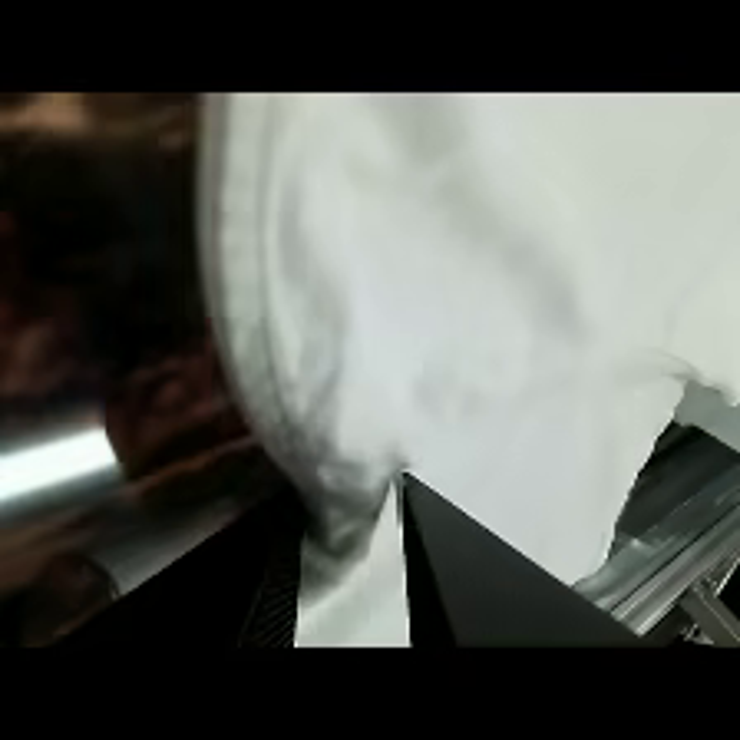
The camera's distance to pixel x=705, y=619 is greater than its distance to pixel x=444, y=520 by 0.449 meters.
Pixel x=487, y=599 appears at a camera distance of 0.119 meters.
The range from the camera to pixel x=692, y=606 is 0.592 meters.
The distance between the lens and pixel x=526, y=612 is 0.113 meters.
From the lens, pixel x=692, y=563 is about 0.579 meters away.
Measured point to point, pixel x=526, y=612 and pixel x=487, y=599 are 0.007 meters apart.
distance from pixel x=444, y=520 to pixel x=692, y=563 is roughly 0.508 meters
